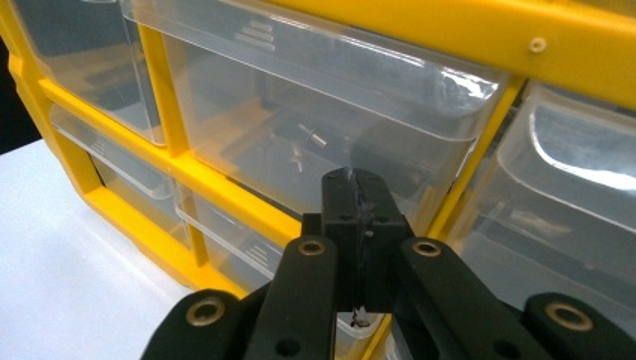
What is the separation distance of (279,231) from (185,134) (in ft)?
0.216

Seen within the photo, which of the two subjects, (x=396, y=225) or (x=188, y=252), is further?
(x=188, y=252)

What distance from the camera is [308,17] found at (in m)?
0.079

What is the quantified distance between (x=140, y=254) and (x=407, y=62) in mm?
253

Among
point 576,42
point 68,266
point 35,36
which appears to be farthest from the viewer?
point 68,266

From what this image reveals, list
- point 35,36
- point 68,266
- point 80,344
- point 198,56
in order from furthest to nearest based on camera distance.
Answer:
point 68,266, point 80,344, point 35,36, point 198,56

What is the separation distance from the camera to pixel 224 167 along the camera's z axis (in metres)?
0.149

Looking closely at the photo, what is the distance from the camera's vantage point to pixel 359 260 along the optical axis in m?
0.083

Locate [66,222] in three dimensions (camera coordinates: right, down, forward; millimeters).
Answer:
(-203, 34, 263)

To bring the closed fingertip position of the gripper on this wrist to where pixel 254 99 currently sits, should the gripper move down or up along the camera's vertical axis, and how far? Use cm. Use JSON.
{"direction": "up", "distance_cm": 3.7}

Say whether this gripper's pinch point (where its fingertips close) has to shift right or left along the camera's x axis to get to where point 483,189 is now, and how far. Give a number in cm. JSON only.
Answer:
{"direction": "right", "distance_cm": 3.3}

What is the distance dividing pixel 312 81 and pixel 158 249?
0.651ft

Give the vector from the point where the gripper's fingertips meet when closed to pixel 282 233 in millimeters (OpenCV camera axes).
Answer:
(-23, 13, 22)

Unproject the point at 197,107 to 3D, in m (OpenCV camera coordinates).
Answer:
(-0.050, -0.031, 0.136)

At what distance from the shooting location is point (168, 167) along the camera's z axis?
0.160m

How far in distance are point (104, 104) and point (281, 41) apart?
0.138 metres

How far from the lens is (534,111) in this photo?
0.057 metres

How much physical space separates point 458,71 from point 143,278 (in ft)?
0.816

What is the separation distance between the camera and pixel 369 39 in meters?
0.073

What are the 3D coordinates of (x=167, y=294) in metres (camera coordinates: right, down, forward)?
(-0.105, 0.081, 0.229)

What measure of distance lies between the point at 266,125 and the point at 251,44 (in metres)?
0.037

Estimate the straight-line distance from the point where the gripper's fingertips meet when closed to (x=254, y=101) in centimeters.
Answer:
4.9

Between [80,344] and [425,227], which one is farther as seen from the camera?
[80,344]

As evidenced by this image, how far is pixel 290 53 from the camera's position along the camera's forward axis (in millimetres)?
83

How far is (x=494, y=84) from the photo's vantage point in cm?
6.3

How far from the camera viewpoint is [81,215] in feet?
0.887

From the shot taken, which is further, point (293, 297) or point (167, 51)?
point (167, 51)
